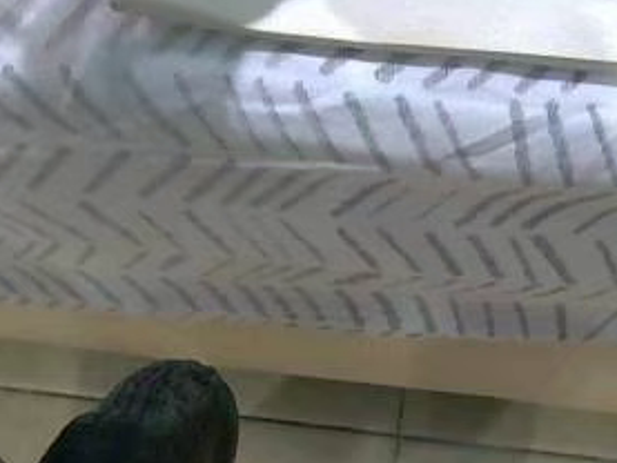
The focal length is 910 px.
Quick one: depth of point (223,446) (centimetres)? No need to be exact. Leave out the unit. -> 10
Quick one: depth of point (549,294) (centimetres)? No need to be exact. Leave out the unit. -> 41
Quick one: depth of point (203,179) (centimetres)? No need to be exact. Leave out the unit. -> 37
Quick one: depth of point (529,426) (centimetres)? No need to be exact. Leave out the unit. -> 68
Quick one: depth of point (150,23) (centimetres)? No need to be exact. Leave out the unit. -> 31
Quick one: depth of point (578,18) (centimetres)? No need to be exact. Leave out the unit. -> 28
